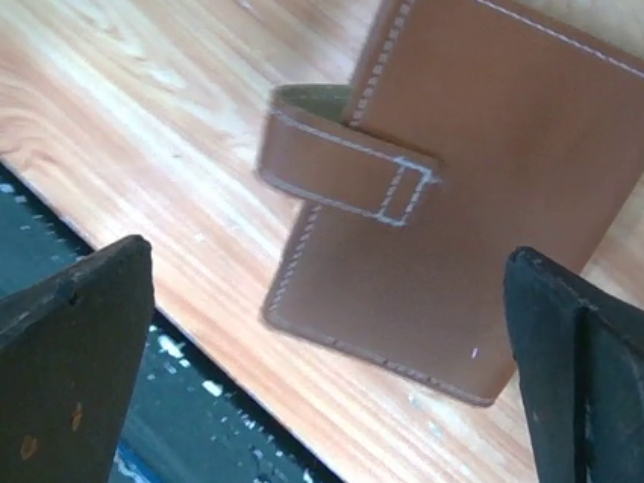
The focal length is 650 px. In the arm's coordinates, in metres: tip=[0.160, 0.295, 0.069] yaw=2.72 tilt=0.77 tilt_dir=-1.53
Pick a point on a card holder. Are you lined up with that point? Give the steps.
Card holder: pixel (478, 152)
Going straight down, the gripper lands at: (357, 232)
Offset right in the image ≈ 0.028 m
Offset up in the image ≈ 0.020 m
Image right, in the arm's axes = (cos(yaw), sin(yaw)) = (cos(2.72), sin(2.72)) = (-0.912, 0.409)
Image up, in the arm's axes = (-sin(yaw), cos(yaw)) = (-0.409, -0.912)
Move = offset right × image right + offset up × image up = 0.028 × (-0.912, 0.409) + 0.020 × (-0.409, -0.912) = (-0.034, -0.007) m
Target = tip + move = (0.160, 0.295) + (-0.034, -0.007) = (0.126, 0.288) m
Distance to move = √((-0.034)² + (-0.007)²) = 0.035 m
Lined up (within 0.02 m)? 0.035 ≥ 0.02, so no
